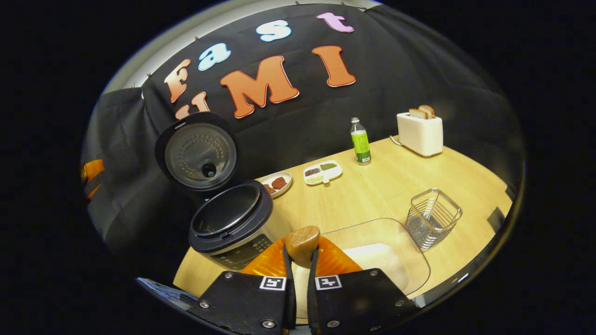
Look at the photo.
Say the depth of the point at (x=317, y=156). (Unit: m) Reply in plain English.
From where the picture was taken, the point at (x=317, y=156) is about 0.836 metres away.
Work out how far the point at (x=332, y=226) is from the camera's viewpoint. (Unit: m) Reply in plain English.
In this image, the depth of the point at (x=332, y=226) is roughly 0.344 metres.
camera to the point at (x=393, y=193) distance pls
(Unit: m) Reply in plain English.
In camera coordinates, the point at (x=393, y=193) has a depth of 0.360 metres.
